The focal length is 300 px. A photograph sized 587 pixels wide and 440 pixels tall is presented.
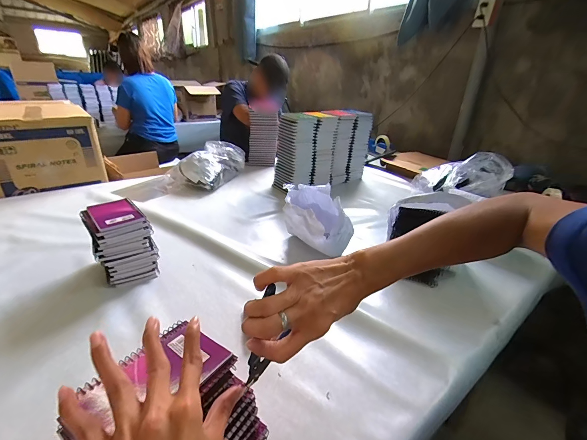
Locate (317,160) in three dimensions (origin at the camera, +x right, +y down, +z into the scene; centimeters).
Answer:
(9.7, -24.0, 118.8)

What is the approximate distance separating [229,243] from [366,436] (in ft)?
1.766

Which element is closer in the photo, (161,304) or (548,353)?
(161,304)

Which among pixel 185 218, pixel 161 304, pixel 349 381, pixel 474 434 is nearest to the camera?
pixel 349 381

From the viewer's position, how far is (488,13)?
1.414 m

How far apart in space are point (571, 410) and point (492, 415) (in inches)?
23.48

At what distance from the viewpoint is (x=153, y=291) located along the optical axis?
2.046 feet

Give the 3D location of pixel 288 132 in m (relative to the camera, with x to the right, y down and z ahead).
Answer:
(-0.017, -0.330, 1.114)

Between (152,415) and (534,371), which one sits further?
(534,371)

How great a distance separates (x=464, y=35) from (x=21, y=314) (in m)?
1.872

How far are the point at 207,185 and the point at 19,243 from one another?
1.839 feet

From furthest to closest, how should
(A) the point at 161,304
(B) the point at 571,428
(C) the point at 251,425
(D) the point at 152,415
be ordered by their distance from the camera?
(B) the point at 571,428 → (A) the point at 161,304 → (C) the point at 251,425 → (D) the point at 152,415

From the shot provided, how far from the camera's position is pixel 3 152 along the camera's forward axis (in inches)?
38.79

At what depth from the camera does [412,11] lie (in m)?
1.546

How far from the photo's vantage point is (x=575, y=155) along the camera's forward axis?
49.54 inches

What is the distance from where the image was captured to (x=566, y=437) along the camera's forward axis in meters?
1.155

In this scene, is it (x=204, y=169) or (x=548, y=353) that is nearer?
(x=204, y=169)

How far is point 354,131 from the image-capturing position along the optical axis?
1.252 meters

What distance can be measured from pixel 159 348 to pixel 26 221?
935mm

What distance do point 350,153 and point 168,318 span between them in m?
1.012

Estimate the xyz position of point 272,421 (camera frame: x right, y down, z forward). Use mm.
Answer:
(-27, 264, 389)

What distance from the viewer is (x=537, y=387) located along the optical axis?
1437mm

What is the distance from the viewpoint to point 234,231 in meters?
0.863
